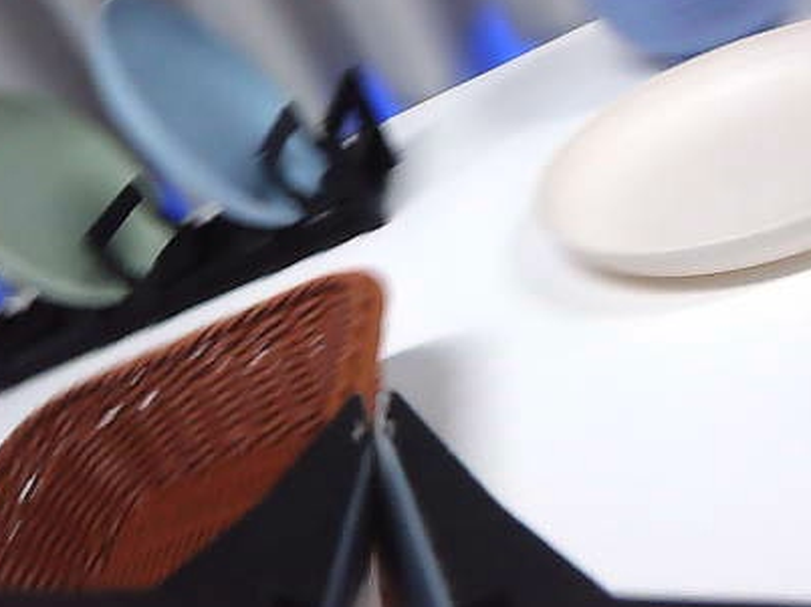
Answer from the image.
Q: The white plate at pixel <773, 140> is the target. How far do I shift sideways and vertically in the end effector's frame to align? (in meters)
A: Right: 0.19 m; down: 0.04 m
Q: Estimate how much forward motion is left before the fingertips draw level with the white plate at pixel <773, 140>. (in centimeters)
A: 32 cm
